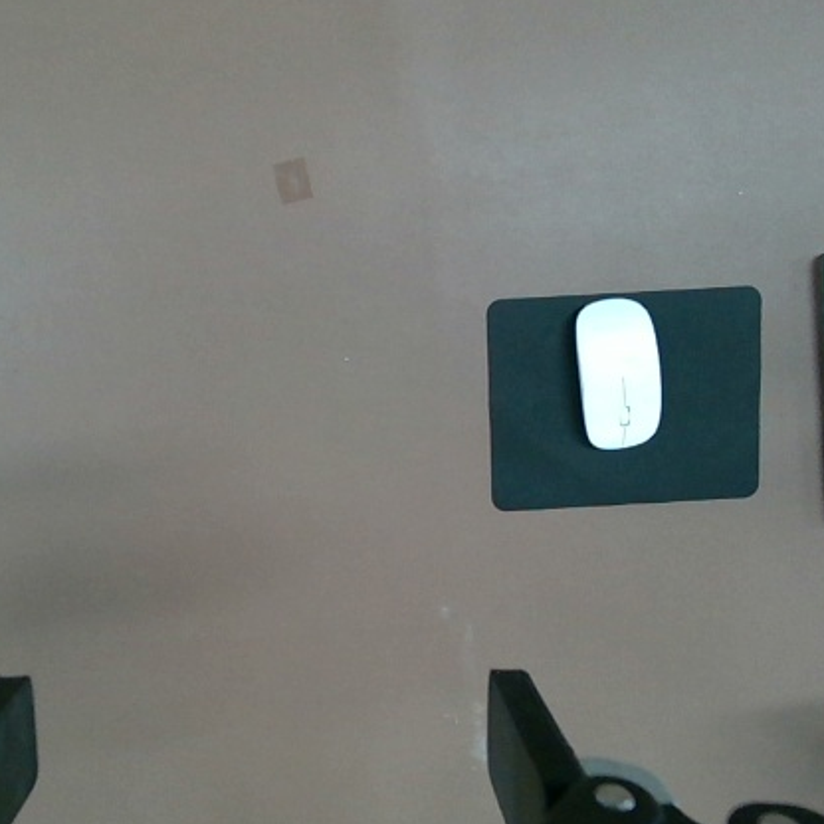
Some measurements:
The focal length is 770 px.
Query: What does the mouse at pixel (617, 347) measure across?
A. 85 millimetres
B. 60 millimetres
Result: B.
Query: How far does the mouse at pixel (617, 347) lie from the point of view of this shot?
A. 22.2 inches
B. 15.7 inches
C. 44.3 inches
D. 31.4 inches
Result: A.
